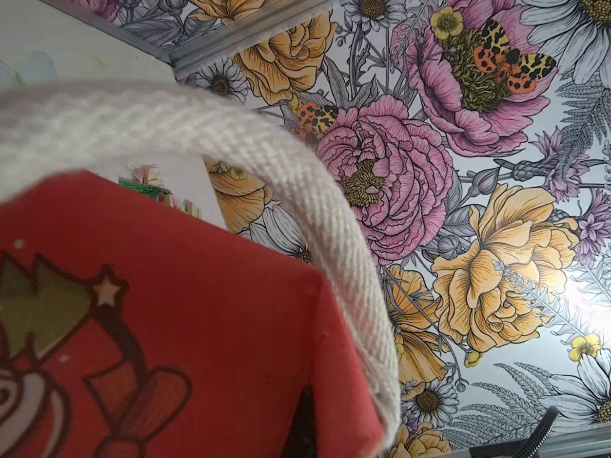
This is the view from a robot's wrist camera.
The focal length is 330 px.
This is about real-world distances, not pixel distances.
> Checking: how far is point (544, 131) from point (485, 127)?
It's about 11.9 centimeters.
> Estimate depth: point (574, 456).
The camera is 73.5 centimeters from point (574, 456).
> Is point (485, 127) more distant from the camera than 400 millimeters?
yes
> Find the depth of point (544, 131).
64.9 centimeters or so.
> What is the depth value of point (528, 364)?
Somewhere near 73.5 centimeters.
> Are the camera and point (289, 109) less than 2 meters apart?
yes
